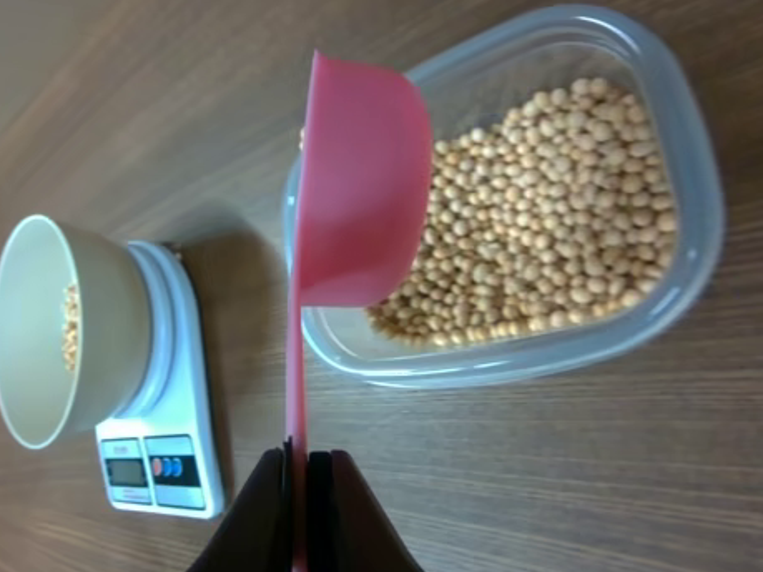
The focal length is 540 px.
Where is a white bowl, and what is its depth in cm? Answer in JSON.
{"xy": [27, 281], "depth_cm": 44.6}
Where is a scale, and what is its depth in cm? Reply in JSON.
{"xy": [157, 436], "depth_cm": 41.5}
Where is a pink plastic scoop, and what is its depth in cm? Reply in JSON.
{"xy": [368, 132], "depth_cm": 13.3}
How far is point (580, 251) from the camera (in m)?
0.204
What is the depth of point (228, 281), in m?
0.397
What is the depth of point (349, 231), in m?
0.132
